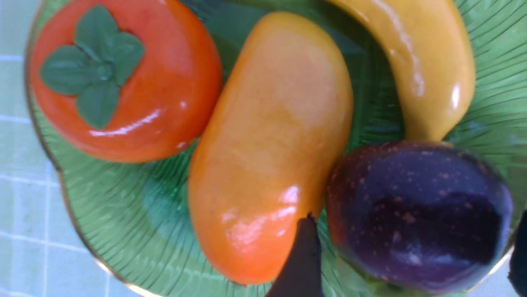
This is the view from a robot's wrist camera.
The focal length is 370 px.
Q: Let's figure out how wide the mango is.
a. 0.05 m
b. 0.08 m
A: a
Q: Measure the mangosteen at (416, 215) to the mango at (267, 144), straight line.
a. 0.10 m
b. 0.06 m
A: b
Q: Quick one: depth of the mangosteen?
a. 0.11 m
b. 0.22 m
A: a
